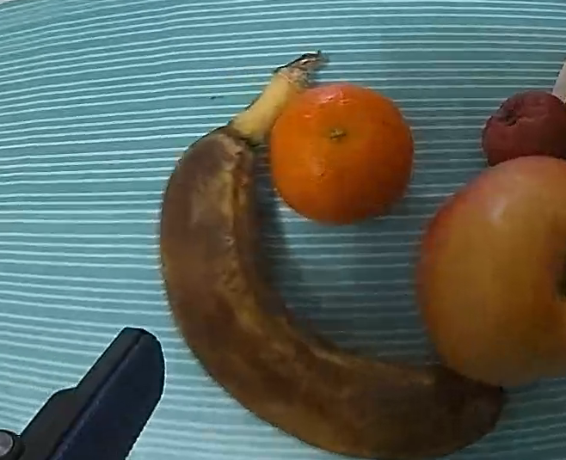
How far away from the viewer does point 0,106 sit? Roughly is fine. 0.22 m
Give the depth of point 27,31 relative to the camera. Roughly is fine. 0.23 m
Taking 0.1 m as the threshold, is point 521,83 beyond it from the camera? Yes
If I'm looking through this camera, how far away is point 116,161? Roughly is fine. 0.20 m
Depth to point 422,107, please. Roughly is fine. 0.19 m
